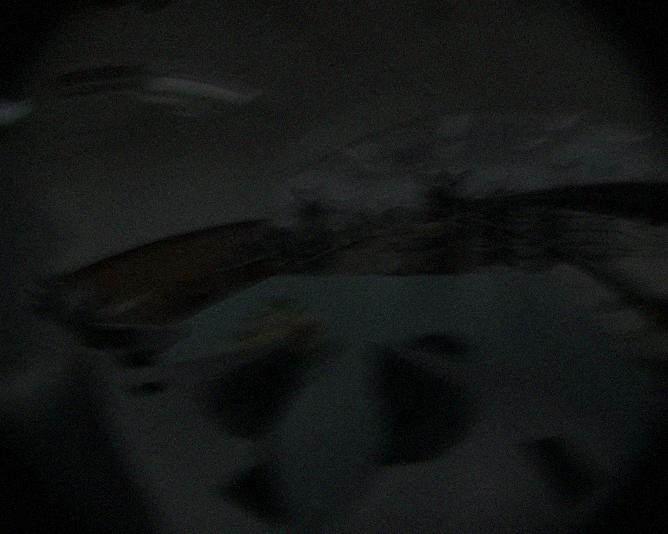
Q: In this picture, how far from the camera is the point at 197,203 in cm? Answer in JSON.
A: {"answer_cm": 216}
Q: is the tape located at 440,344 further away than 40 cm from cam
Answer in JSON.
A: {"answer": false}
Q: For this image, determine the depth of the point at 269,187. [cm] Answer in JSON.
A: {"answer_cm": 320}
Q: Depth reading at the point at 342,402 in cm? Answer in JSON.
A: {"answer_cm": 17}
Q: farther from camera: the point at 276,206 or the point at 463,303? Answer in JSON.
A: {"answer": "point at 276,206"}
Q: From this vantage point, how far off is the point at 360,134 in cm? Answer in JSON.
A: {"answer_cm": 187}
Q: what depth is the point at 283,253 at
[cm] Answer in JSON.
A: {"answer_cm": 297}
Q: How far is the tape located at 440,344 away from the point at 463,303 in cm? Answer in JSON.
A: {"answer_cm": 18}
